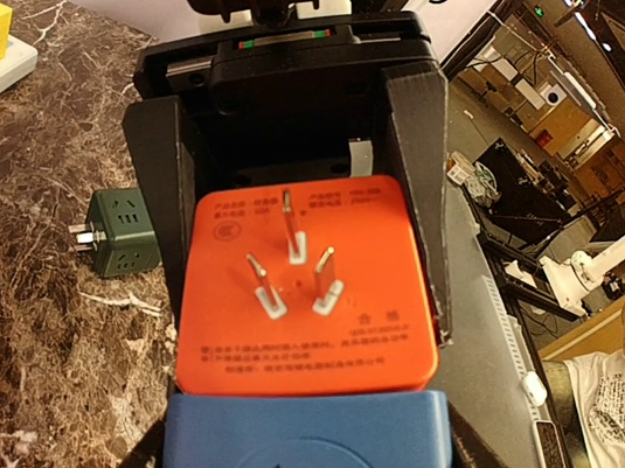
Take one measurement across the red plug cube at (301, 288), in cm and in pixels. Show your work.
Physical size ~ 5.9 cm
Edges: (183, 295), (423, 281)
Size in pixels = sqrt((423 - 183)**2 + (295 - 281)**2) = 240 px
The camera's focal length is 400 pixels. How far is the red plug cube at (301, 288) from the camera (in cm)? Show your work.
Distance = focal length * physical size / size in pixels = 400 * 5.9 / 240 = 9.8 cm
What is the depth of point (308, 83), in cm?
12.3
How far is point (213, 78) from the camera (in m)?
0.123
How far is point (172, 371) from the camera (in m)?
0.291
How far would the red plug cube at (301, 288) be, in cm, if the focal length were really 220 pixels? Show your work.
Distance = focal length * physical size / size in pixels = 220 * 5.9 / 240 = 5.4 cm
